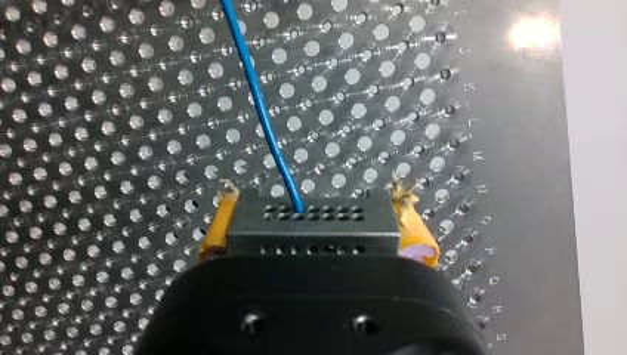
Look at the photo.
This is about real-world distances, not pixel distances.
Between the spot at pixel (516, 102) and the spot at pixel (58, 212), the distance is 0.305 meters.
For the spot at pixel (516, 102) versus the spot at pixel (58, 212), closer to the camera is the spot at pixel (516, 102).
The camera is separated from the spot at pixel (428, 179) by 0.268 meters.
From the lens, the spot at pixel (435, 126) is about 0.259 meters away.
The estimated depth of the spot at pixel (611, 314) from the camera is 0.279 meters.
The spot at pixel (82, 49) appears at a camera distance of 0.277 meters.
